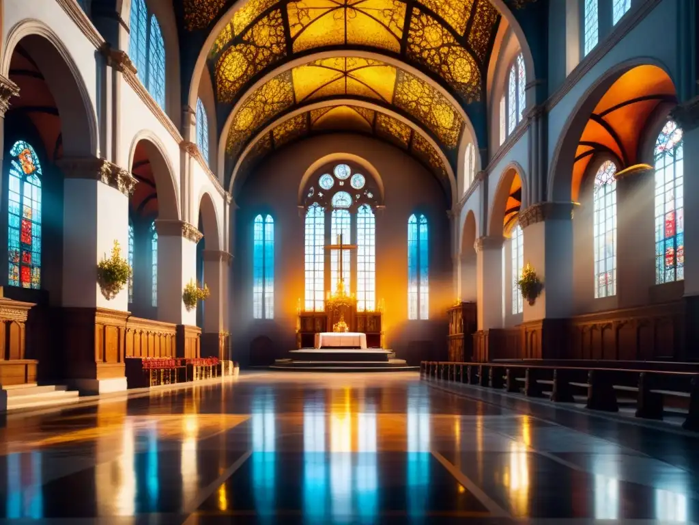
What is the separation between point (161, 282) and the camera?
21656 mm

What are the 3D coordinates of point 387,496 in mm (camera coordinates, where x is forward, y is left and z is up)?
(3771, -210, -1294)

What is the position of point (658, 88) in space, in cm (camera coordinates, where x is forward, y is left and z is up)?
(1830, -829, 466)

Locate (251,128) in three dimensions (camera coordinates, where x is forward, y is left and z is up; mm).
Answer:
(31156, 4478, 6132)

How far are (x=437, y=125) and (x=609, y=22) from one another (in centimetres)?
1527

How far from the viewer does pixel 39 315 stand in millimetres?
13711

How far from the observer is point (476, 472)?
14.7ft

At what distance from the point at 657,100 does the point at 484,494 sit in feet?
61.5

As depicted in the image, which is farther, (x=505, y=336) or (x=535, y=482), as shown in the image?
(x=505, y=336)

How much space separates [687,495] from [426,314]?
103ft

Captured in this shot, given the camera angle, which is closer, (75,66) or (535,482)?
(535,482)

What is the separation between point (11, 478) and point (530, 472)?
3.34 m

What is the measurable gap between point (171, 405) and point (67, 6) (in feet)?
25.8

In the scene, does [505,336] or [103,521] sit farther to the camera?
[505,336]

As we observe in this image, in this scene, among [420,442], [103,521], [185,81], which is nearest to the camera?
[103,521]

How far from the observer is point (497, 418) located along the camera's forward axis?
27.0ft

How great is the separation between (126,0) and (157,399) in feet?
30.8

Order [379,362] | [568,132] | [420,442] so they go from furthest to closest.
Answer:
[379,362]
[568,132]
[420,442]

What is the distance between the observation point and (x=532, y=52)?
1950 cm

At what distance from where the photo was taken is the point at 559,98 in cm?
1825

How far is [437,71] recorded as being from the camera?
26500 millimetres

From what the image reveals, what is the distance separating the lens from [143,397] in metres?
12.5

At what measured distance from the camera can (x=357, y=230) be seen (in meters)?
36.3
